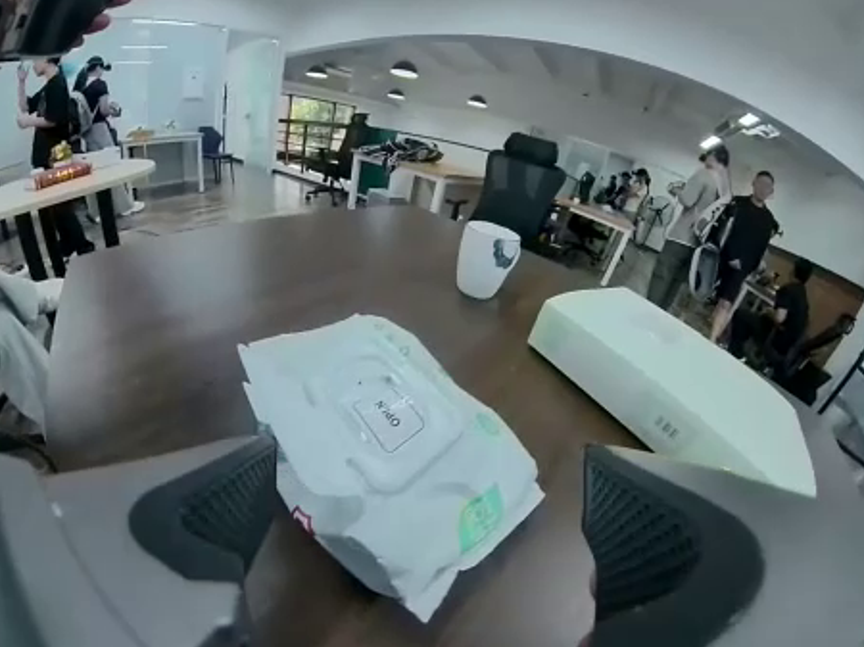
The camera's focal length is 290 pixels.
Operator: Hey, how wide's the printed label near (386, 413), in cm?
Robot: about 2.8 cm
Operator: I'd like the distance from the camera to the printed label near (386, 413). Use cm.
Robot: about 16.4 cm
